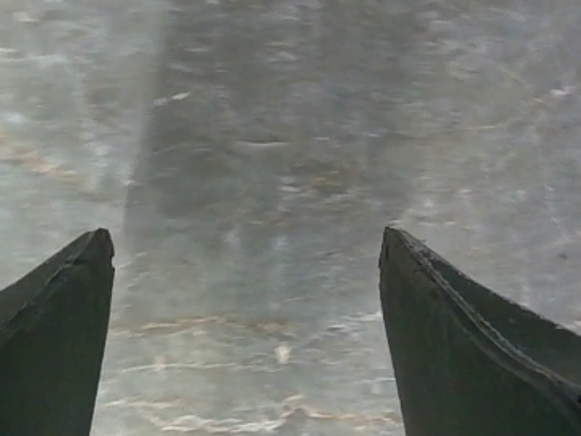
closest between the spot at (150, 15) and the spot at (511, 197) ... The spot at (150, 15)
the spot at (86, 8)/the spot at (447, 251) closer to camera ... The spot at (86, 8)
the spot at (532, 19) camera distance ... 162 mm
the spot at (50, 171) camera depth ... 158 mm
camera-to-spot at (45, 136) distance ... 154 mm
